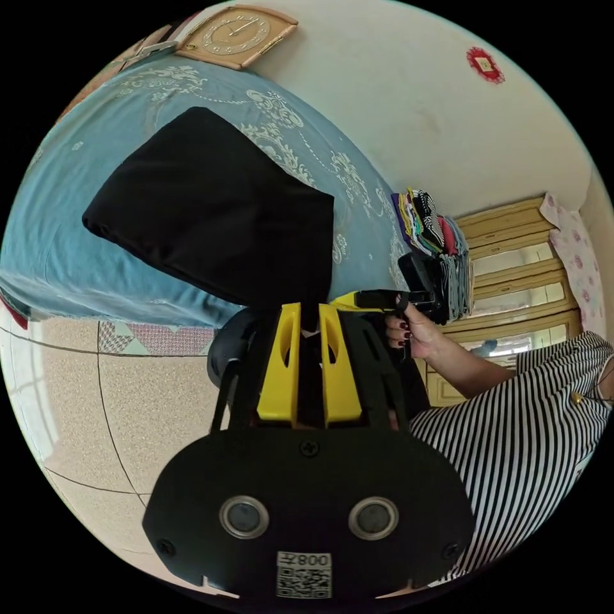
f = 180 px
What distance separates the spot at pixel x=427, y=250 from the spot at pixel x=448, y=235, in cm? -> ~29.6 centimeters
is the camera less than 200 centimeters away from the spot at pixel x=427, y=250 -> Yes
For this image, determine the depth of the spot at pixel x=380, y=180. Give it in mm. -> ~925 millimeters
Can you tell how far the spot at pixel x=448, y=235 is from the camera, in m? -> ~1.071 meters
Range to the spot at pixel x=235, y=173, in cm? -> ~22.6 centimeters
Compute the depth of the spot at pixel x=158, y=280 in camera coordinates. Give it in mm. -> ~172 millimeters
